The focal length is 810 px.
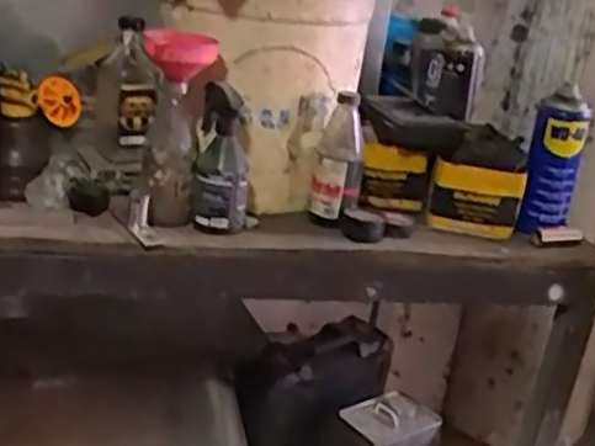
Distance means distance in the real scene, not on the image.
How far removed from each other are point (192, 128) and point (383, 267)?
0.284m

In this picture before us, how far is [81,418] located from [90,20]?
57.3 centimetres

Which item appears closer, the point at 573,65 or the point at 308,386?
the point at 308,386

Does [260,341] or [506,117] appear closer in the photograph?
[260,341]

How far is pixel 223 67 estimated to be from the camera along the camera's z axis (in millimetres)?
984

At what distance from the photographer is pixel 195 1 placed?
3.155 ft

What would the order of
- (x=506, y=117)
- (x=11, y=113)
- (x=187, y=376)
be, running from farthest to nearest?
(x=506, y=117) > (x=187, y=376) > (x=11, y=113)

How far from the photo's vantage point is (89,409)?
1.170m

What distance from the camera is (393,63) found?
1.505 meters

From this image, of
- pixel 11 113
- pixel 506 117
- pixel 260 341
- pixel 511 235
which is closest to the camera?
pixel 11 113

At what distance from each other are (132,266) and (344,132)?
0.306m

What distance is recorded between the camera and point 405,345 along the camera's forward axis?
233.0 centimetres

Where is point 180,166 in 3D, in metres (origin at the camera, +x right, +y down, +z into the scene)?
(-0.136, -0.065, 0.944)

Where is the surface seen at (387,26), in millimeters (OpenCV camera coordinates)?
(155, -339, 1407)

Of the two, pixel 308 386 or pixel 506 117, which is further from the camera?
pixel 506 117

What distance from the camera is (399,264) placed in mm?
983

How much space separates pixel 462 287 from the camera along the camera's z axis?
104.5cm

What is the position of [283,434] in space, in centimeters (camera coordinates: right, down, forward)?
(-2.2, 34.4, 132.5)

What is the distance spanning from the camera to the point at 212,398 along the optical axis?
1189mm

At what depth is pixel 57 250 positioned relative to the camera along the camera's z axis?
0.913m

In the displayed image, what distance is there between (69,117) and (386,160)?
417 mm

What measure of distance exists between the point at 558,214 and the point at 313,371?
51.4 cm

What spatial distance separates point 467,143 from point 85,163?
1.622 ft
